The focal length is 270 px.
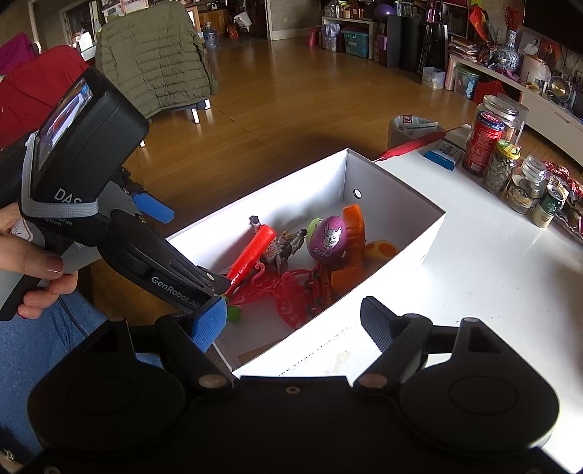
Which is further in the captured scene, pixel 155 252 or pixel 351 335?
pixel 351 335

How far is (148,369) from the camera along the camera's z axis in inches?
2.17

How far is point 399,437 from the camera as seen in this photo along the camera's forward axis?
3.9 cm

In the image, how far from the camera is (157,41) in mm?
1000

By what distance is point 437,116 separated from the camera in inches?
57.82

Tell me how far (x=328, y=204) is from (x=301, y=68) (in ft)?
7.554

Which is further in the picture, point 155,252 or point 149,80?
point 149,80

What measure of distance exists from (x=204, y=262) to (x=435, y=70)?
8.047 feet

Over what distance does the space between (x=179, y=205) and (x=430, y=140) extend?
0.914 meters

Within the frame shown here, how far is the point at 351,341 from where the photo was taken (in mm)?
344

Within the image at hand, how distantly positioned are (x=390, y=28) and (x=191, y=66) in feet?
6.661

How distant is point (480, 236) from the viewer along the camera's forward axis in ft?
1.458

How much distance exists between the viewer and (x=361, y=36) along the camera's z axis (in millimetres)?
2338

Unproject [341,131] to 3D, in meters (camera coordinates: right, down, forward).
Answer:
(0.240, -0.553, 1.303)

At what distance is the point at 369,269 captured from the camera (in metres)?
0.360

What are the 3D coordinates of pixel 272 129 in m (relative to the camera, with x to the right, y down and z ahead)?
(-0.115, -0.571, 1.343)

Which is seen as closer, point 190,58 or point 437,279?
point 437,279

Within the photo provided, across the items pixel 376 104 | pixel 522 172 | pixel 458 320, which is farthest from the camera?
pixel 376 104

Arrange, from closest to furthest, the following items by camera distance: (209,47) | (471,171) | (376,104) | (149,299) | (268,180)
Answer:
(471,171) < (149,299) < (268,180) < (376,104) < (209,47)

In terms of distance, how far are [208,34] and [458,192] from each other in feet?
15.242

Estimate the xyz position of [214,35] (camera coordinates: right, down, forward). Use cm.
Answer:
(-133.1, -338.8, 345.2)

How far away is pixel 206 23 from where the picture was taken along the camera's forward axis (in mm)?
3387

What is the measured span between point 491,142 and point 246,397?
2.275 ft
